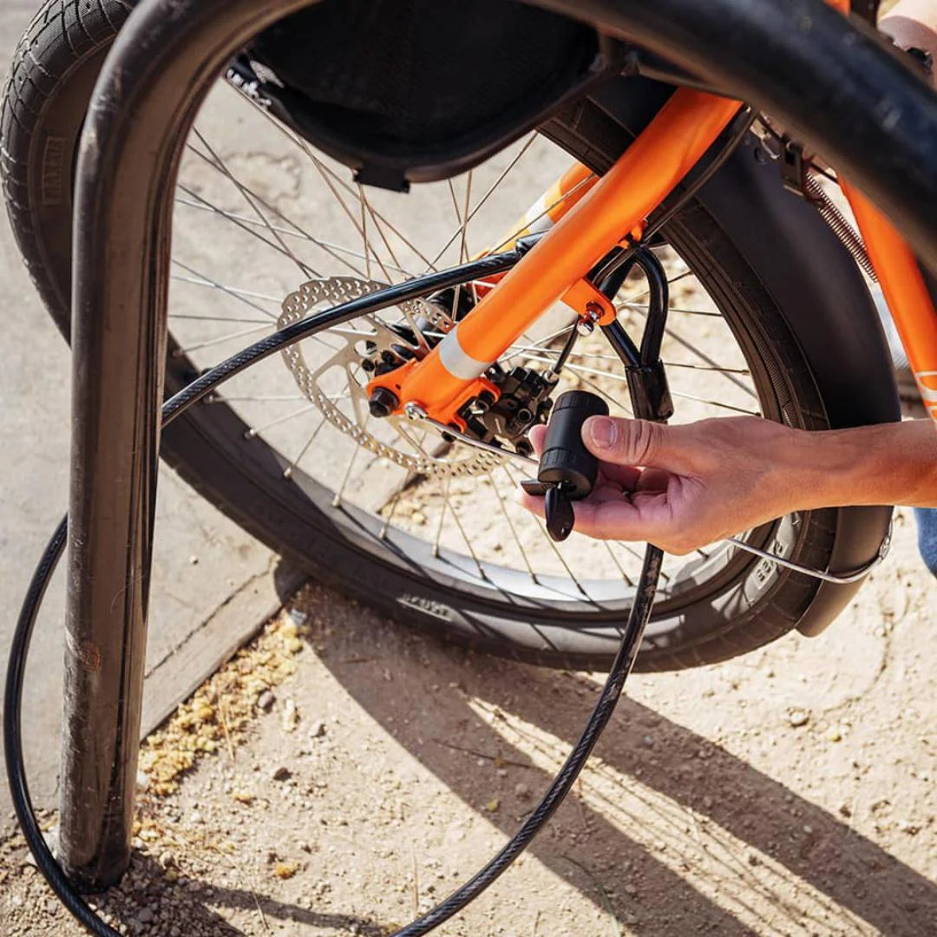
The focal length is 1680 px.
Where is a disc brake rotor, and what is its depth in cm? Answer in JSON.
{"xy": [359, 377], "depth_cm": 131.1}
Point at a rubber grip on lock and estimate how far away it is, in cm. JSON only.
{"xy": [571, 444], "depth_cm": 108.2}
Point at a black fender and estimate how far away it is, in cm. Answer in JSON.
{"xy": [796, 290], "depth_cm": 110.0}
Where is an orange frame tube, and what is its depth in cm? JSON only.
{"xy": [565, 254], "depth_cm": 106.0}
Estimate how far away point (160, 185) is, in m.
0.870
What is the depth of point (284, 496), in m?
1.486
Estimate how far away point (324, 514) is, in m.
1.500
